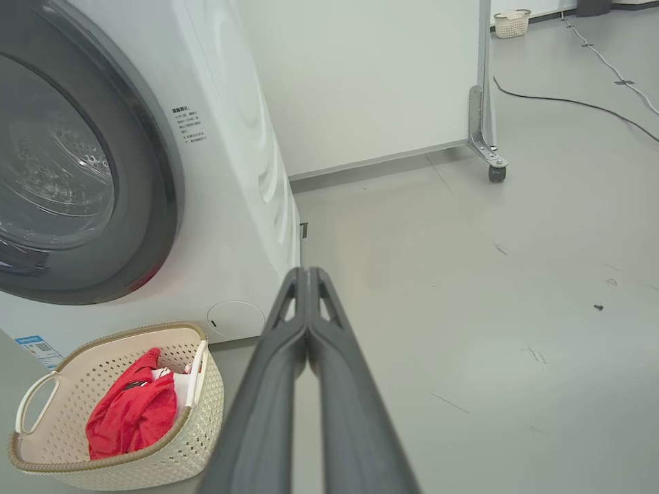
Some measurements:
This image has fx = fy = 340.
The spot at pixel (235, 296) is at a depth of 60.9 centimeters.
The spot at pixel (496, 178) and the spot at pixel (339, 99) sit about 51.4 centimeters from each other.
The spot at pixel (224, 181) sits 48.1 centimeters from the camera.
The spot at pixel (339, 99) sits 103.2 centimeters from the camera.
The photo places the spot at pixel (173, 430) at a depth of 40.8 centimeters.
